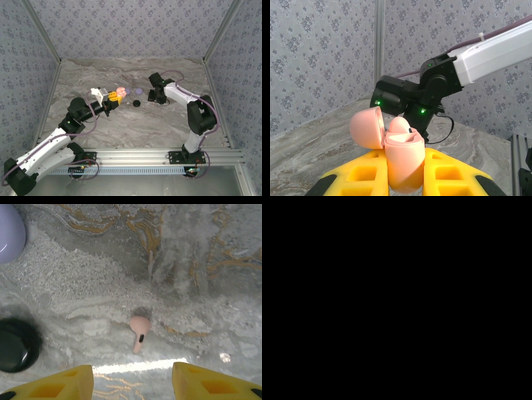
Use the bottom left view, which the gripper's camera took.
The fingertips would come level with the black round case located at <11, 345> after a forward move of 46 mm.
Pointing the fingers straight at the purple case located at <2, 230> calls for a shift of 91 mm to the left and 67 mm up.
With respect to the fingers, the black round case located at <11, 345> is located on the left.
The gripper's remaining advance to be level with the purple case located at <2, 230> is 65 mm.
